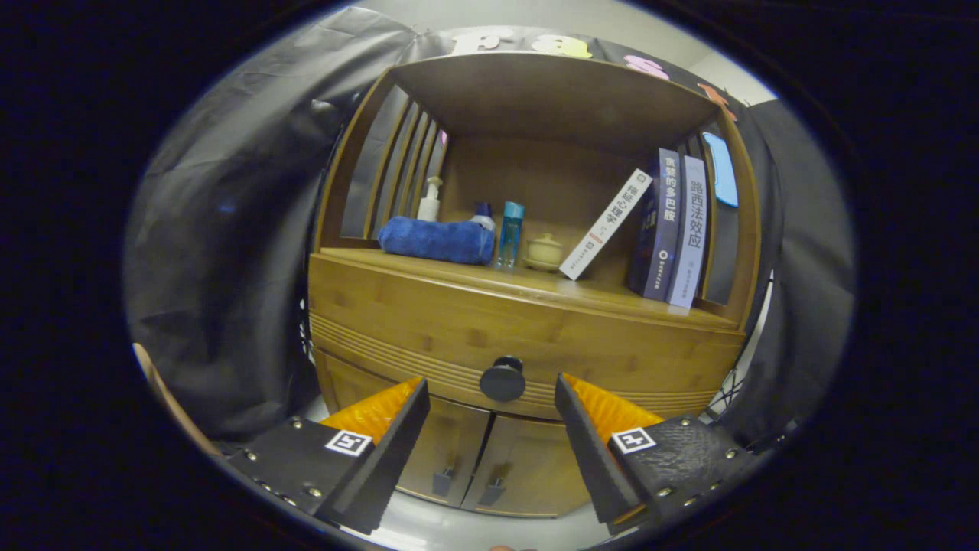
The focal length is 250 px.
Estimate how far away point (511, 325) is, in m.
0.222
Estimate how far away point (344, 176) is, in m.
0.269
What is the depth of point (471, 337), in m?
0.230
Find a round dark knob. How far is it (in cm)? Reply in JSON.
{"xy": [501, 381], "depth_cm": 19.5}
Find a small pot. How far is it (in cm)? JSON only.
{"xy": [545, 251], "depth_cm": 44.9}
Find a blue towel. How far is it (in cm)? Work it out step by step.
Position in the image: (456, 242)
Edge pixels: (378, 236), (494, 244)
Size in the image = √((494 - 378)² + (244 - 236)²) = 116 px
Real size ≈ 16.9 cm
Depth = focal length × real size / size in the image = 250 × 16.9 / 116 = 36.4 cm
